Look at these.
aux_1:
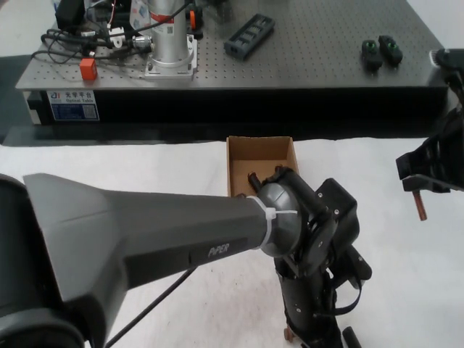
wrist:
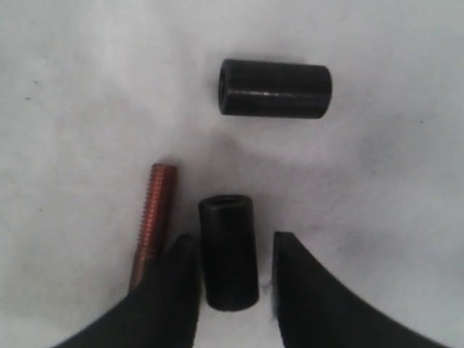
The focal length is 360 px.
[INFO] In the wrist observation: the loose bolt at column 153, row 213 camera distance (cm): 11
